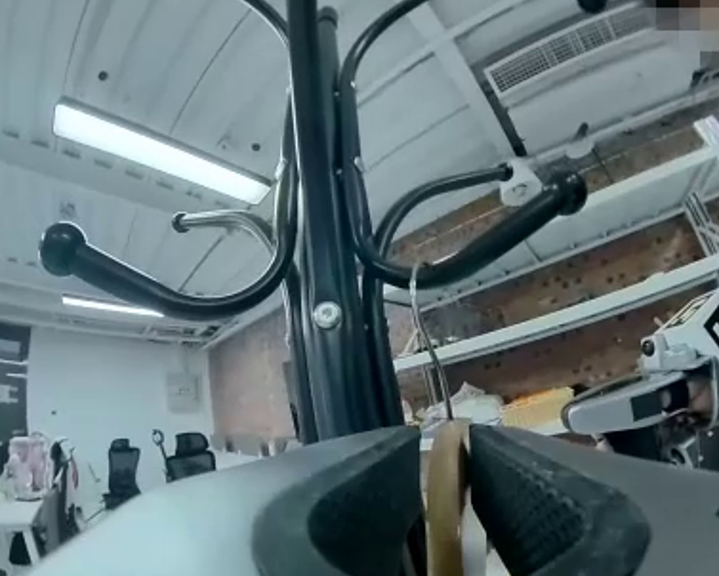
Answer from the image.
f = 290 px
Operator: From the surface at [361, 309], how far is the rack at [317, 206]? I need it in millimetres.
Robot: ~61mm
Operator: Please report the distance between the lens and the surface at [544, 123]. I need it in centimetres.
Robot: ~134.8cm
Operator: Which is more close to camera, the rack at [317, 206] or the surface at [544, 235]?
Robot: the rack at [317, 206]
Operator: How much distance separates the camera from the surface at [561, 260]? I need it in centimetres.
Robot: ~149.2cm
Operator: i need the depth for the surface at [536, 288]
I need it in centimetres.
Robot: ~158.1cm
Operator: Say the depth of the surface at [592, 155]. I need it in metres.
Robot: ~1.418m
